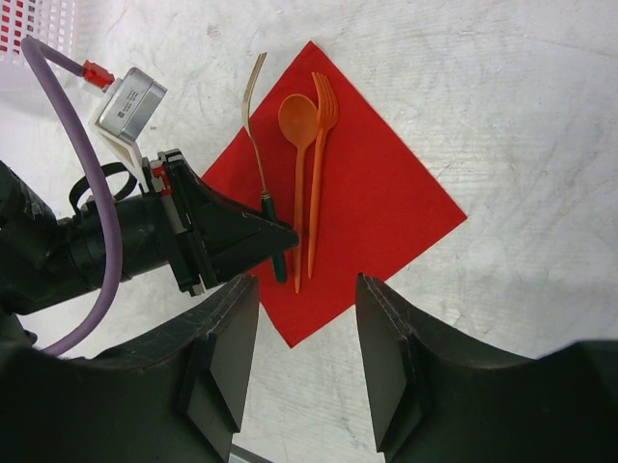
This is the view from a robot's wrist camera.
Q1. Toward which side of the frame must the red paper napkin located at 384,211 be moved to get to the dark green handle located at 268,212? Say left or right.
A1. left

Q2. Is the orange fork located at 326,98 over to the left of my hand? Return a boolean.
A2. false

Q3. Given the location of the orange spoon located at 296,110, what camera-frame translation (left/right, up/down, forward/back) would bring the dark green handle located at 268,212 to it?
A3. right: 2 centimeters / up: 9 centimeters / forward: 1 centimeter

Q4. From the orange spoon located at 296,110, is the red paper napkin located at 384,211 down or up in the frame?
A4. down

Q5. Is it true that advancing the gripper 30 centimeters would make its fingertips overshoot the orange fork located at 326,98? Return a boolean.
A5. true

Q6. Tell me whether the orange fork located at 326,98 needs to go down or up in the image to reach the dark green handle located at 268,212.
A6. down

